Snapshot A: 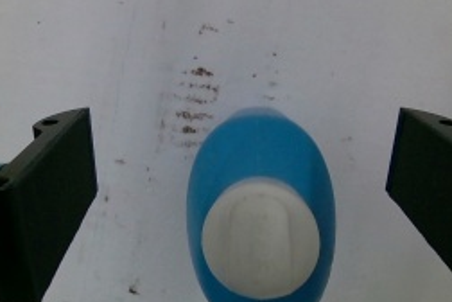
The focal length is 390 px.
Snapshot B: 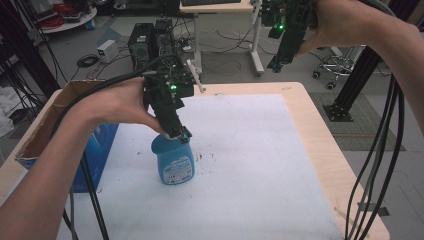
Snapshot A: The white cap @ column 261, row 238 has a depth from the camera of four inches.
